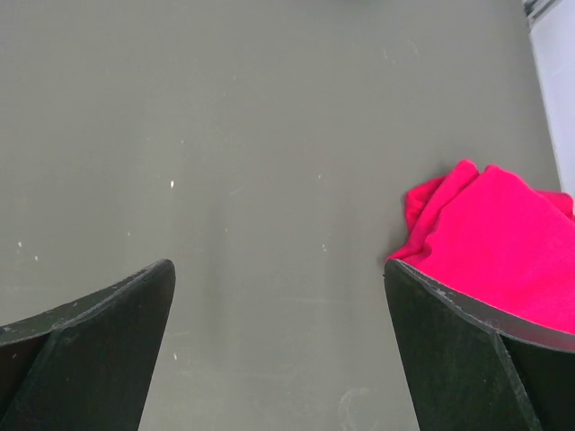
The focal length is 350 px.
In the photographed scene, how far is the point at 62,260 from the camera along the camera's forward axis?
34.5 cm

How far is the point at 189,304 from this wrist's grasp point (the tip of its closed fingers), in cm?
23.9

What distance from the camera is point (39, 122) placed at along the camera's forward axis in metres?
0.38

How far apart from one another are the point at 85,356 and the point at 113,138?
0.36 meters

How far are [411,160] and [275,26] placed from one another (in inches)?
9.96

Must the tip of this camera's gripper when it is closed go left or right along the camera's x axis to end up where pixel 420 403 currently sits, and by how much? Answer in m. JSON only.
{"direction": "right", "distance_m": 0.046}

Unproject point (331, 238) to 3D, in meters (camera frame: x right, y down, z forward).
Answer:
(0.051, 0.023, 0.404)

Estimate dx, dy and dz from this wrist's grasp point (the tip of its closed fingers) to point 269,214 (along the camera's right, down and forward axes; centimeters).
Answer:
(-1.6, -2.5, 24.8)

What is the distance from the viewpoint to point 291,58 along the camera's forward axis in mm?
457

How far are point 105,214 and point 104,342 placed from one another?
0.31 m

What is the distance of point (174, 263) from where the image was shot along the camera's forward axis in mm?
364

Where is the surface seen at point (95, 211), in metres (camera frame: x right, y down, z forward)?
(-0.199, -0.007, 0.363)

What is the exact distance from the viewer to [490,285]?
365mm

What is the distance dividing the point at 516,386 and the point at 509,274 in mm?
367

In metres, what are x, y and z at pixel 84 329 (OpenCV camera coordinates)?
(-0.047, 0.026, 0.081)

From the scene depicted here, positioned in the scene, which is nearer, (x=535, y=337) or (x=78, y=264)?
(x=535, y=337)

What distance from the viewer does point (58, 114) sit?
1.252 feet

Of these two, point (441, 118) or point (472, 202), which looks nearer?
point (472, 202)

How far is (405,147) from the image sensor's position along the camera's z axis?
17.90 inches

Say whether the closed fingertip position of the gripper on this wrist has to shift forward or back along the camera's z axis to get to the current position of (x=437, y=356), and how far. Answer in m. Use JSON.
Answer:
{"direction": "back", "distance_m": 0.051}

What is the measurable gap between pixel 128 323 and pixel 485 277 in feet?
1.21

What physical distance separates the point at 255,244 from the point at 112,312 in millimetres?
291

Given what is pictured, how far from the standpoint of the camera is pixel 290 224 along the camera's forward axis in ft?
1.31

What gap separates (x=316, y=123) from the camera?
0.44 meters

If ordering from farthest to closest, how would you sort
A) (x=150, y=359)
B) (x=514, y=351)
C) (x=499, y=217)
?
(x=499, y=217) > (x=150, y=359) > (x=514, y=351)

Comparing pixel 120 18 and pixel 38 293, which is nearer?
pixel 38 293

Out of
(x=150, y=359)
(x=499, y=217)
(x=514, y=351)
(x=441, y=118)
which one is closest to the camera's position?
(x=514, y=351)
